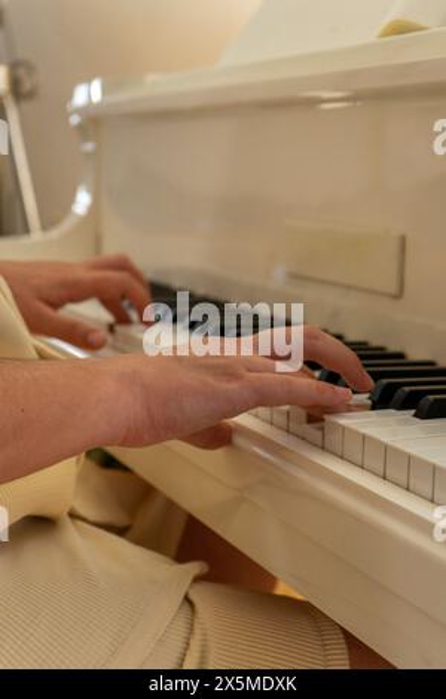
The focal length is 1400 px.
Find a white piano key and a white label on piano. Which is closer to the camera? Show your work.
White piano key: pixel (345, 421), depth ≈ 92.7 cm
White label on piano: pixel (345, 258), depth ≈ 118.3 cm
Compare the depths: 92.7 < 118.3
Closer to the camera: white piano key
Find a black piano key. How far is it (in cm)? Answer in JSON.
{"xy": [375, 368], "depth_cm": 103.5}
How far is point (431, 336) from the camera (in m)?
1.085
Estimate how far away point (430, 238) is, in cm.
108.7
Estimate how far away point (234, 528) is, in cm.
103.1
